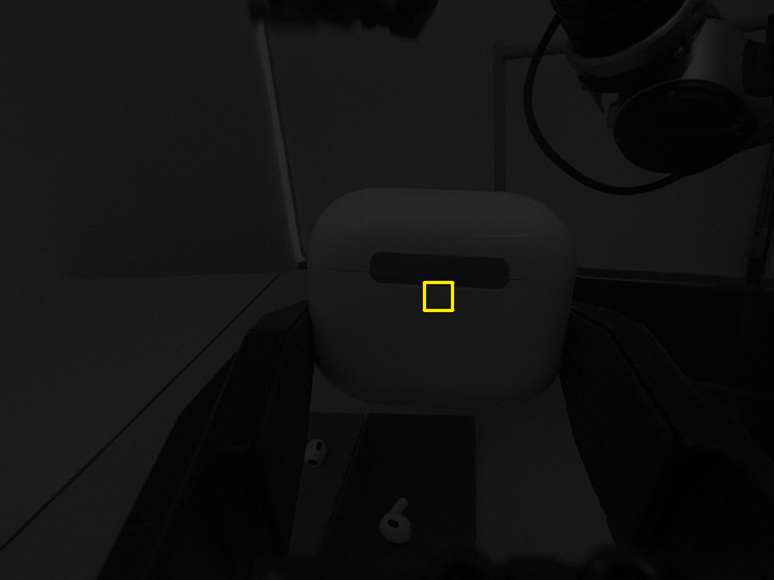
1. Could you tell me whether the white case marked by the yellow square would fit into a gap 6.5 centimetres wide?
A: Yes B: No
A
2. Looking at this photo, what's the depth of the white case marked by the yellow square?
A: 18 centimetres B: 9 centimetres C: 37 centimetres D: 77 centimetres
B
